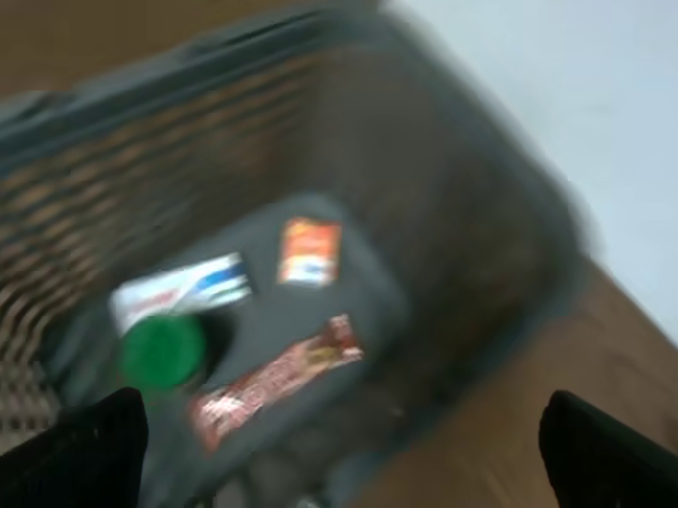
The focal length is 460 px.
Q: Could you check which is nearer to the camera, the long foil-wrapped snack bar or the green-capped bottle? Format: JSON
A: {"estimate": "green-capped bottle"}
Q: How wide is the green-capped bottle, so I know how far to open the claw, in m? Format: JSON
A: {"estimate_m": 0.068}
